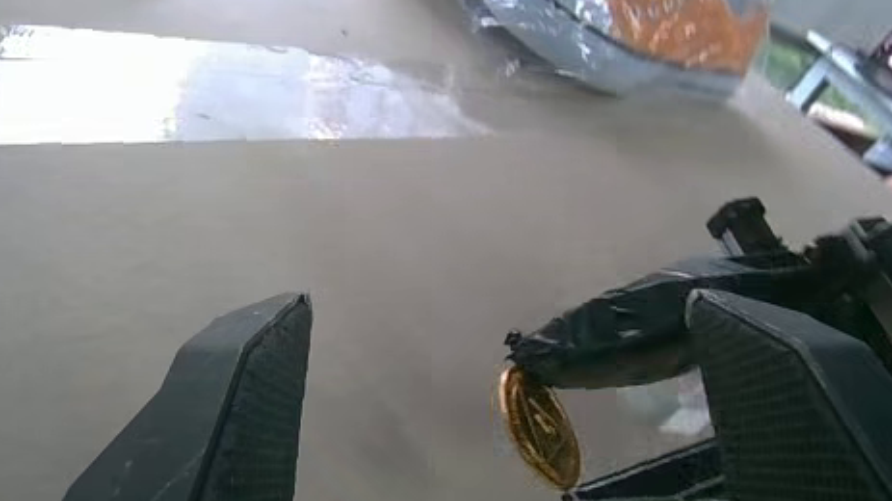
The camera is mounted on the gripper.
What is the longest dimension of the gold coin at (x=532, y=411)?
0.9 inches
